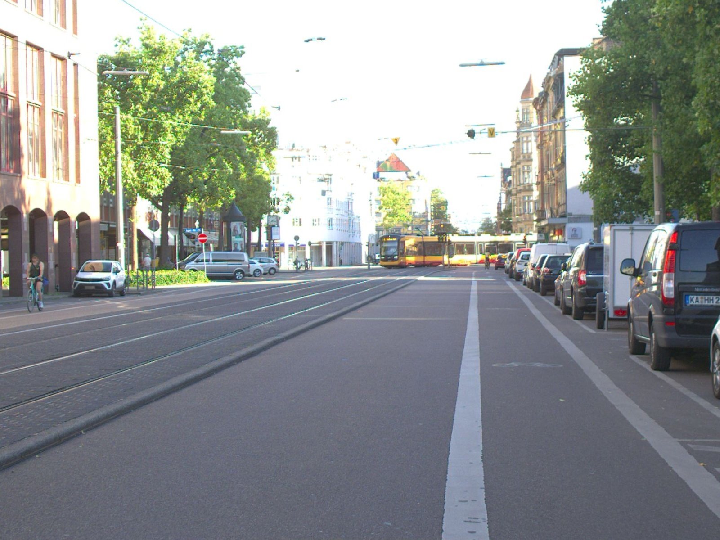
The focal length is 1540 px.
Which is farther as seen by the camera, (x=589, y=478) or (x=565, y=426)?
(x=565, y=426)

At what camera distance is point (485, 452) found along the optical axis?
11542 mm

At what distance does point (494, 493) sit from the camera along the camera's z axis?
9.59 m

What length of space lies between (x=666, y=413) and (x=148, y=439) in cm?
499

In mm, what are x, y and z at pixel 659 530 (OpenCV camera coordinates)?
(1626, 1405, 8401)

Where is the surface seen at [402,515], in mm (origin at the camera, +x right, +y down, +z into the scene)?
(244, 1400, 8851)

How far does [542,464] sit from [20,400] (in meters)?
6.35

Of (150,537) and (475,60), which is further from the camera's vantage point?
(475,60)

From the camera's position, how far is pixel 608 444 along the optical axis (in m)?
11.9

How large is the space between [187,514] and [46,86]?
188 feet

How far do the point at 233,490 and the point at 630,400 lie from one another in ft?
21.8

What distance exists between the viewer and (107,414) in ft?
44.1

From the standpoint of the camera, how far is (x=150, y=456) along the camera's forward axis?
11259 mm

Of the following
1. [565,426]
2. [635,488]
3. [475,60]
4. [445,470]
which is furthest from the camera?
[475,60]

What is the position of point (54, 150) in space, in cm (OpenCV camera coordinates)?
(-1294, -501, 6510)

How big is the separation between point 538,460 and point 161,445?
2.91 meters

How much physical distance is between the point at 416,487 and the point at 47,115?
186 feet

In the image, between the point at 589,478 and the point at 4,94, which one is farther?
the point at 4,94

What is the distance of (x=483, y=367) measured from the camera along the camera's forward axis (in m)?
19.4

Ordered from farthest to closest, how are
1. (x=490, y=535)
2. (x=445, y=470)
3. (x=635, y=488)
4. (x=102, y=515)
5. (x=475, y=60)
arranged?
(x=475, y=60)
(x=445, y=470)
(x=635, y=488)
(x=102, y=515)
(x=490, y=535)

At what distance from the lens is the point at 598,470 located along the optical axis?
415 inches

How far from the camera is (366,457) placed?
1126 cm

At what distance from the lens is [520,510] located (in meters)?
8.91
